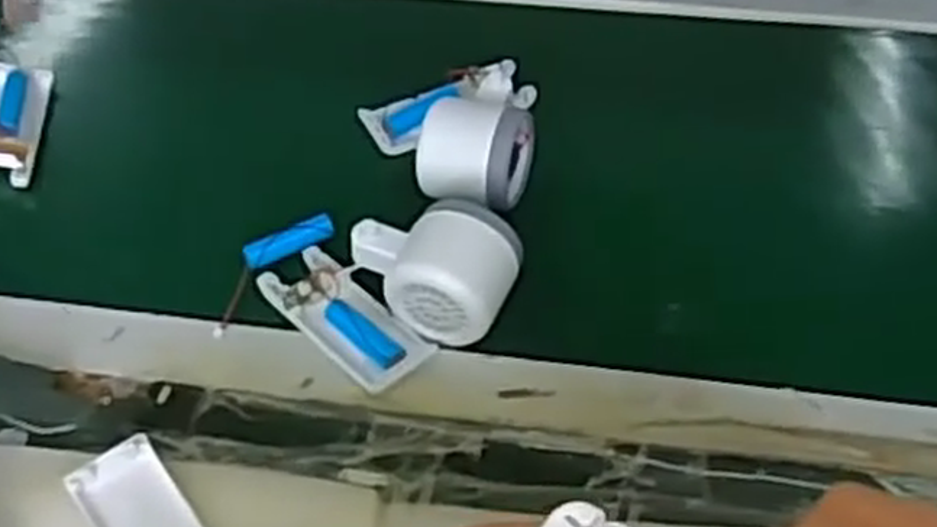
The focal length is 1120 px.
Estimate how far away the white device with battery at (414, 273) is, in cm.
58.1
